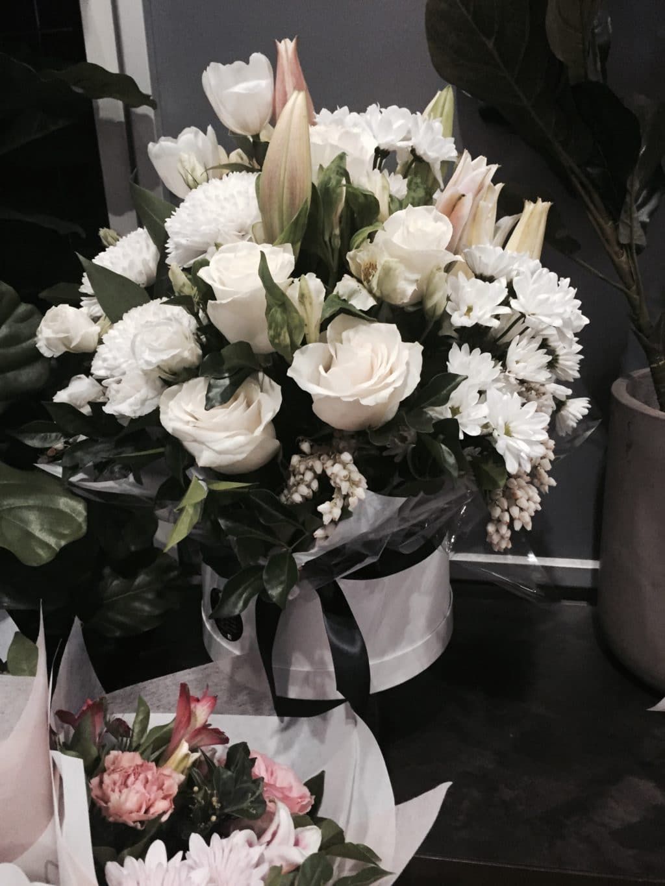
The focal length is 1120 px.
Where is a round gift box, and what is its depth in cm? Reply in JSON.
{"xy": [378, 615], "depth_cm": 91.2}
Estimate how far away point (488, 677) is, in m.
1.062
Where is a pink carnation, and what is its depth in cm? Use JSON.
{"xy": [134, 789], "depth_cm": 67.7}
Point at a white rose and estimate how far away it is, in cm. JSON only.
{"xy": [358, 373], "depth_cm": 74.3}
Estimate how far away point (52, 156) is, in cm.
110.4
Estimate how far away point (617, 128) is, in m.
0.952
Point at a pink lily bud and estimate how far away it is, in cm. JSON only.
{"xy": [286, 170], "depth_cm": 78.8}
